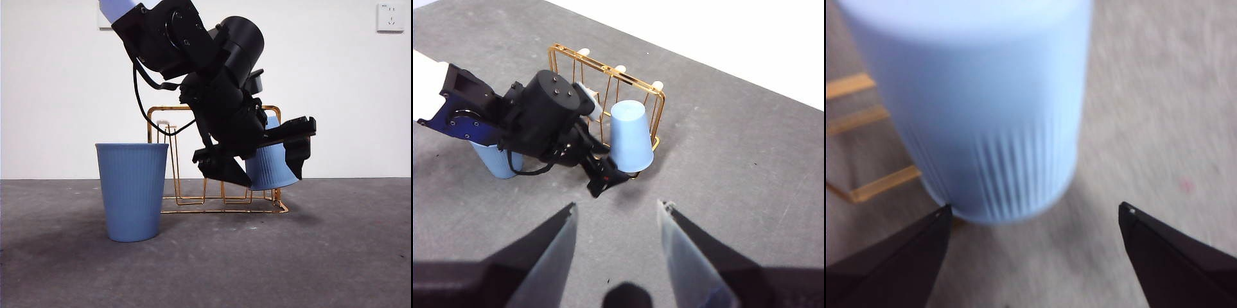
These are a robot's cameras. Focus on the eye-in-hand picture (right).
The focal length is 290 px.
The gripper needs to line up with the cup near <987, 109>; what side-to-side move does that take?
left: 1.6 centimeters

